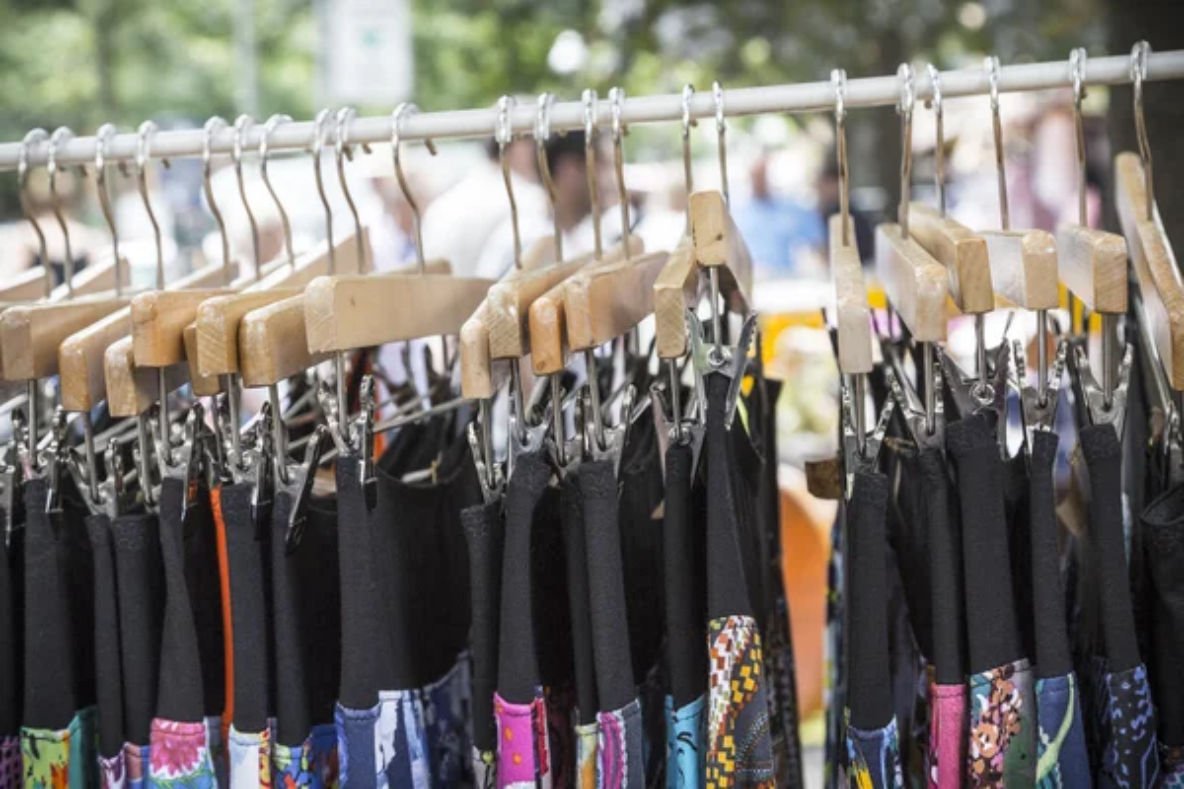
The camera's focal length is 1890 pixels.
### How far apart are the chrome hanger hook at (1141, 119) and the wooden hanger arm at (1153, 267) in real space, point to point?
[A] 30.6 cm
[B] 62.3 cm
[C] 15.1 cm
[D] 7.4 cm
[D]

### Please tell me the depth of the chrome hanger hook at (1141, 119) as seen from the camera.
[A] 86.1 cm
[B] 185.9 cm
[A]

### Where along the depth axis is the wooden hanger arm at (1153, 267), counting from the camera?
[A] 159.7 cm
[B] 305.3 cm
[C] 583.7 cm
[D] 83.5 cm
[D]

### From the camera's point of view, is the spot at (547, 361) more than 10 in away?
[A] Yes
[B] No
[A]

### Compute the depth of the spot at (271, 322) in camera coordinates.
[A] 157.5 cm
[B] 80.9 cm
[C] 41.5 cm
[B]

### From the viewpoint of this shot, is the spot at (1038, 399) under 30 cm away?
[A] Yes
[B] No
[B]

